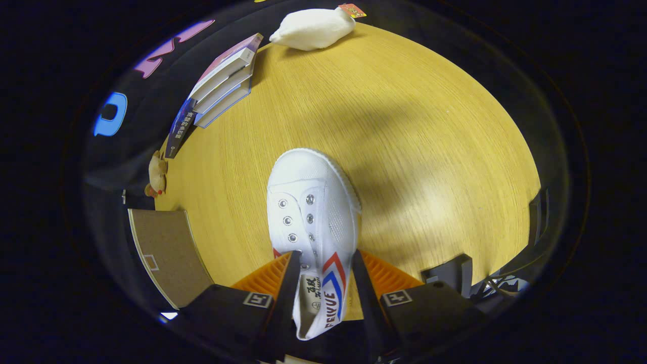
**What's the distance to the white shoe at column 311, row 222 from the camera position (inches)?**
5 in

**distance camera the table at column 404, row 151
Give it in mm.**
145 mm

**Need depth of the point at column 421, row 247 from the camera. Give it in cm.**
14 cm

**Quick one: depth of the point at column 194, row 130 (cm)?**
31 cm

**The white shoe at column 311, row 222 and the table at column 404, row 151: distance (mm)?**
114 mm

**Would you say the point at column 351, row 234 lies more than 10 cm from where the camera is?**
yes

